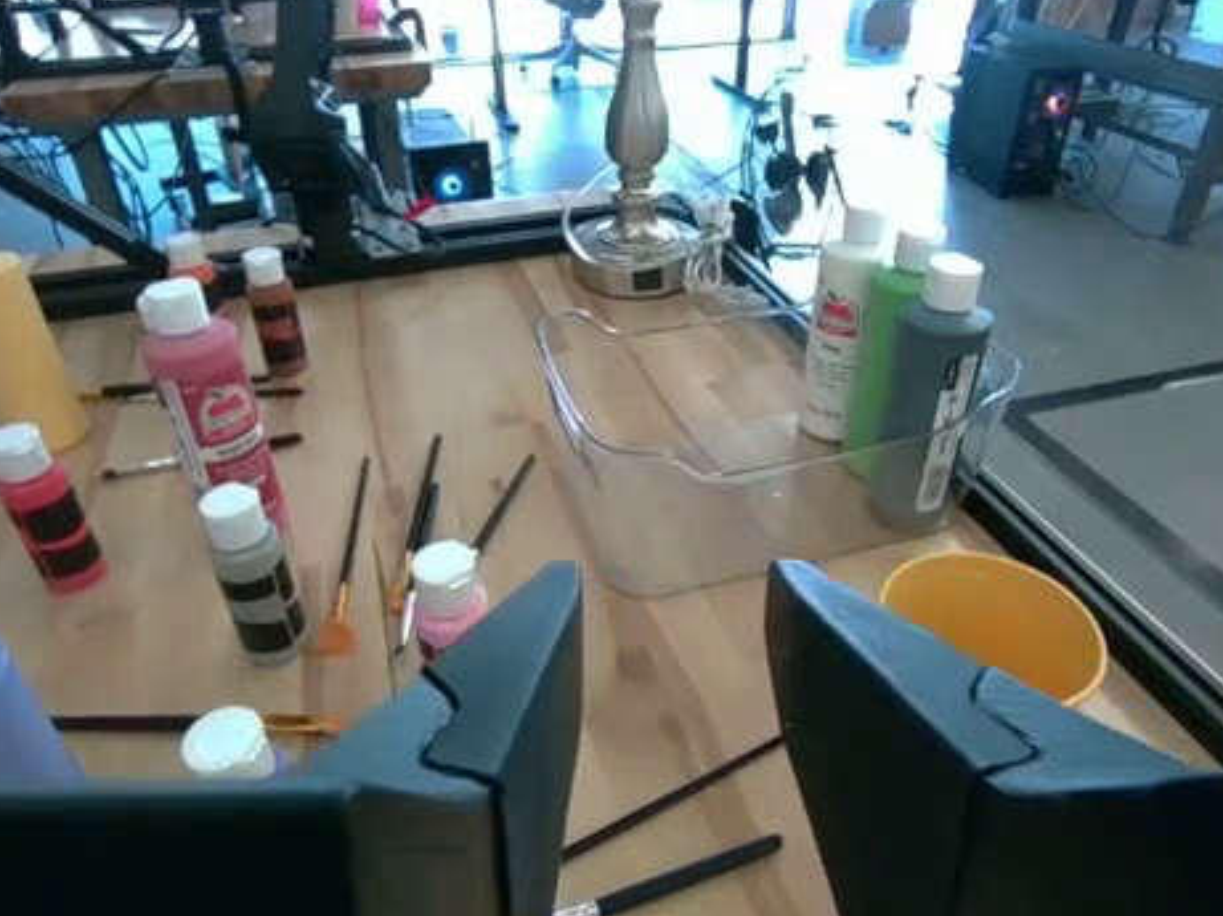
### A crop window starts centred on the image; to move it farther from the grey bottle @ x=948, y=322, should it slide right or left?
left

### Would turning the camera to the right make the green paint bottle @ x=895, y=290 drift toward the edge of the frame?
no

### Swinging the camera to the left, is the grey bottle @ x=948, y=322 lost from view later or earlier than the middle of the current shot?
earlier

